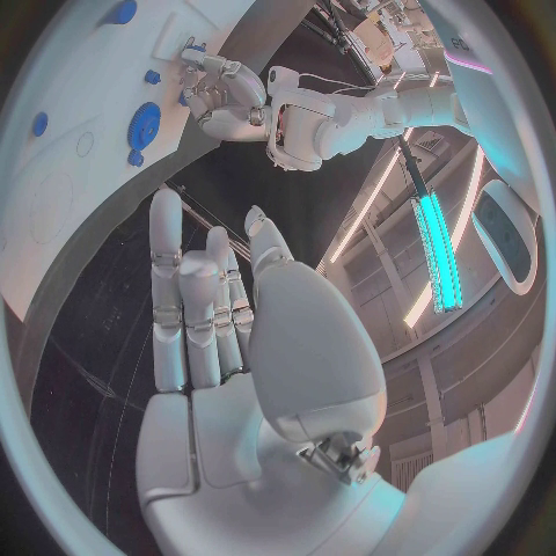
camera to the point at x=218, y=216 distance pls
That's 111.1 cm.
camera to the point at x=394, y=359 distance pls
That's 128.9 cm.
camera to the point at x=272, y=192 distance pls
That's 114.2 cm.
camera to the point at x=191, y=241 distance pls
That's 83.6 cm.
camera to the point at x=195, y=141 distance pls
That's 37.1 cm.
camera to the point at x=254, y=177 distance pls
That's 105.8 cm.
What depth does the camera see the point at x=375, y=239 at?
Maybe 220.8 cm.
